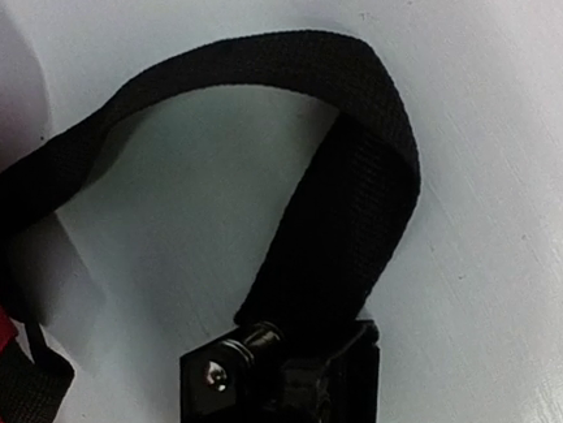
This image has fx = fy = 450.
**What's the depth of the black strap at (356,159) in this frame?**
8.7 cm

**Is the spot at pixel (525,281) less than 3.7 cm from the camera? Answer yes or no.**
No

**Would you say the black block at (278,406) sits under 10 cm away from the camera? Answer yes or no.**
Yes

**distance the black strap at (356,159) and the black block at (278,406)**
4.9 cm

